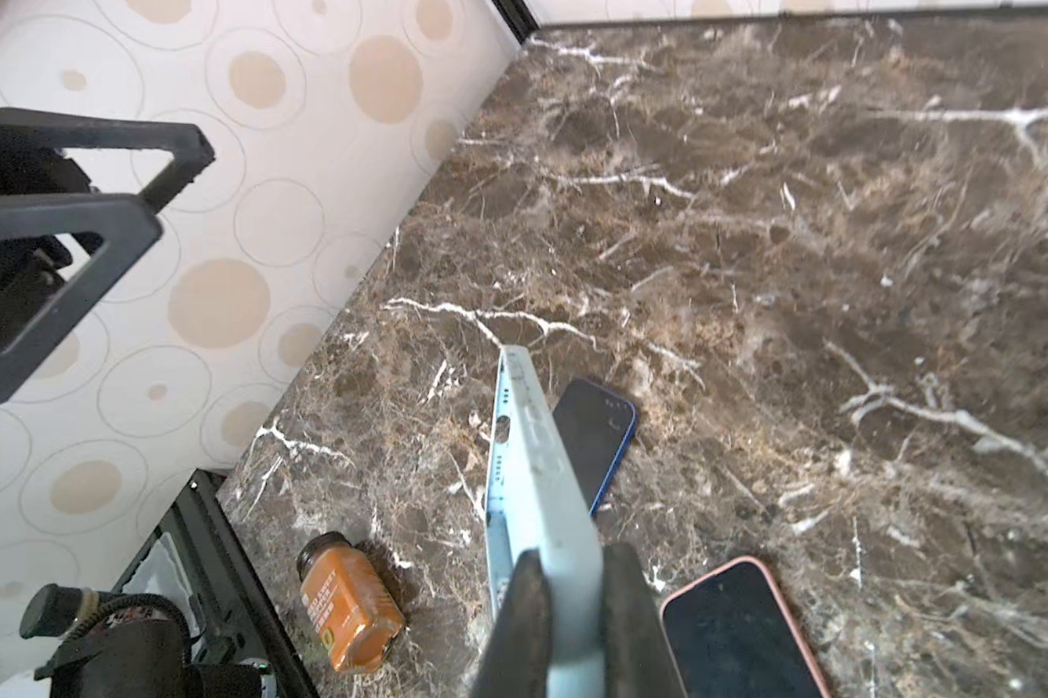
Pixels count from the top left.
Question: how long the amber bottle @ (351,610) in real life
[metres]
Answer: 0.109 meters.

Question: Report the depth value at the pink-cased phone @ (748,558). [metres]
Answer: 0.318 meters.

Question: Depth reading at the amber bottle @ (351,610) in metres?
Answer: 0.395 meters.

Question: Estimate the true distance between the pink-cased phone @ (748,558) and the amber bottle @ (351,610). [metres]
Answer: 0.294 meters.

